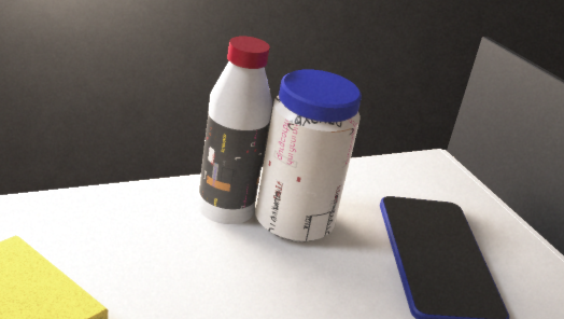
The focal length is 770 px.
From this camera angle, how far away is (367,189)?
0.71 meters

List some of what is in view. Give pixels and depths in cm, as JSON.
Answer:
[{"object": "phone", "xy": [441, 264], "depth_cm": 61.3}, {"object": "bottle", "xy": [236, 135], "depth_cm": 58.6}, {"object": "jar", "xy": [308, 154], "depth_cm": 57.4}]

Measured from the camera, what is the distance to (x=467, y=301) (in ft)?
1.89

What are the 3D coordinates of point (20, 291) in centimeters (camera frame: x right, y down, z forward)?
(-16.3, 8.3, 48.5)

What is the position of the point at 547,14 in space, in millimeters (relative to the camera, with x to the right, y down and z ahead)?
(366, -200, 1047)

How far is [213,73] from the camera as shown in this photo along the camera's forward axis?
39.41 inches

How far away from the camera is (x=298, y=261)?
60.1 centimetres

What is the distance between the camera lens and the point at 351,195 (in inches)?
27.40

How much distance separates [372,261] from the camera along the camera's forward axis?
0.62 m

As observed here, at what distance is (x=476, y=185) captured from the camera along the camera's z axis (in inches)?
29.44

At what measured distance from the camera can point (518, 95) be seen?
0.82m
